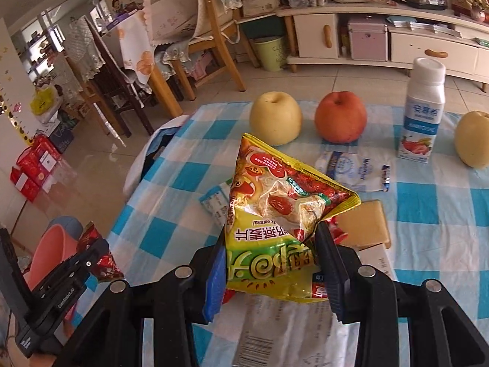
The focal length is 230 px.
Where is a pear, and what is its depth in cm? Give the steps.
Pixel: (276, 117)
Edges: (249, 118), (302, 118)
Apparent span = 302 - 249 = 53 px
True span ≈ 7.8 cm
Depth = focal length * true span / apparent span = 230 * 7.8 / 53 = 33.8 cm
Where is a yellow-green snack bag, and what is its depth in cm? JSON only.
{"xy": [281, 211], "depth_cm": 10.9}
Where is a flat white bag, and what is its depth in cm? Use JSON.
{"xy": [296, 349], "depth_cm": 13.2}
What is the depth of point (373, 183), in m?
0.251
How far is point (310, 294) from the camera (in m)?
0.093
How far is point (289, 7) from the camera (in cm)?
109.2
